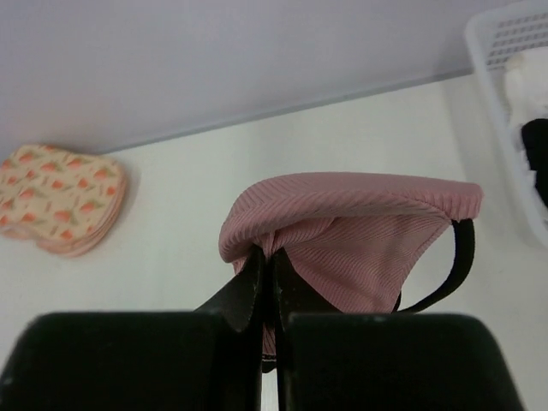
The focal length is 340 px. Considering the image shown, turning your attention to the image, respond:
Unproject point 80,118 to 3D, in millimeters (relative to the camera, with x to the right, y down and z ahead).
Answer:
(-350, -159, 603)

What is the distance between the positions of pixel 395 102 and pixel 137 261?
0.508 metres

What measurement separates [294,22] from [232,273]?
370 mm

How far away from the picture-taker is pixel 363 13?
0.449m

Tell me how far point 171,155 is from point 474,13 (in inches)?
21.02

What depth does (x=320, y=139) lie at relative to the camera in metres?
0.564

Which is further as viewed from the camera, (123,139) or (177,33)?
(123,139)

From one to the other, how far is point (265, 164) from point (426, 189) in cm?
45.3

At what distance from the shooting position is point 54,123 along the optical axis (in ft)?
2.007

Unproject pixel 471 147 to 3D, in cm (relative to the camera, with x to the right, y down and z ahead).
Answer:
(29.4, -8.7, 49.1)

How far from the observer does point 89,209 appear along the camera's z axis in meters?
0.587

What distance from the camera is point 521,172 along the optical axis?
1.198 ft

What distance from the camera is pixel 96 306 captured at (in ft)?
1.801

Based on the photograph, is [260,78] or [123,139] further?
[123,139]

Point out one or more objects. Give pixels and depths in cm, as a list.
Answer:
- bra [360, 241]: 14.9 cm

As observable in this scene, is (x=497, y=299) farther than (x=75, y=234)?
No

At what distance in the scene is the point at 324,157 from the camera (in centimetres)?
55.0

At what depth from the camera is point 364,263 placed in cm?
15.6
